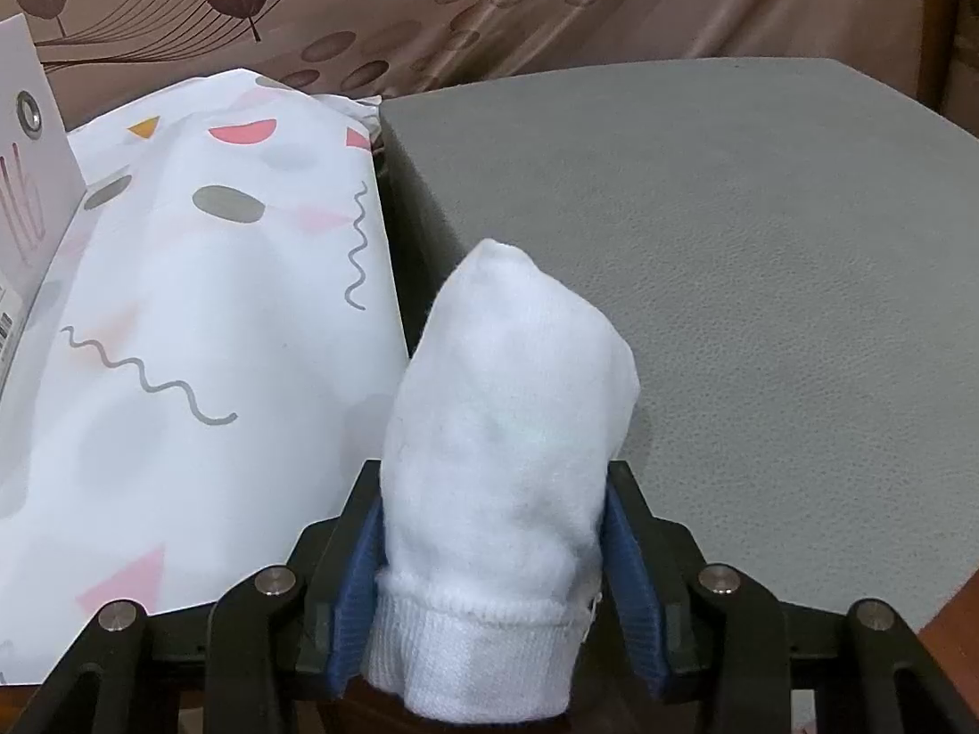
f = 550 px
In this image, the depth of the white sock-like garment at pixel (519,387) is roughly 9.8 cm.
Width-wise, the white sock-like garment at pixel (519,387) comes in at 4.3 cm.
